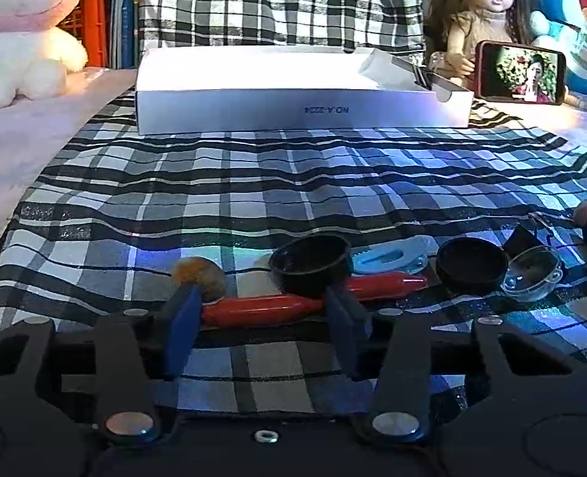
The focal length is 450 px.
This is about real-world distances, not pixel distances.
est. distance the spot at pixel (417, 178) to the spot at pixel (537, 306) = 13 centimeters
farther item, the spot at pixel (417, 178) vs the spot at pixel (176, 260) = the spot at pixel (417, 178)
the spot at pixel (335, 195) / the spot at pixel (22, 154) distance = 23 centimeters
